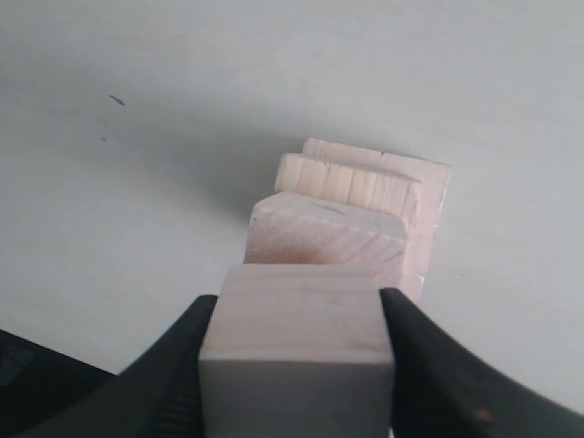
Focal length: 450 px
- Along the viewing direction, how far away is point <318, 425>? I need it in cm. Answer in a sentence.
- Along the camera's viewing axis, point <318, 425> is 10.3 cm out.
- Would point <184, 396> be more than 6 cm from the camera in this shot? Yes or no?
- yes
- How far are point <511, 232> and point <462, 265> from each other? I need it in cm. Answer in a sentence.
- The vector from point <511, 232> to point <462, 265> has a length of 3.9 cm.
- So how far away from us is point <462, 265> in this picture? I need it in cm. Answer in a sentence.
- The depth of point <462, 265> is 31.8 cm.
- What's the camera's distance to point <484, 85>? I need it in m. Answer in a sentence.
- Point <484, 85> sits 0.302 m from the camera.
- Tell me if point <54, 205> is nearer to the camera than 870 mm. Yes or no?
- yes
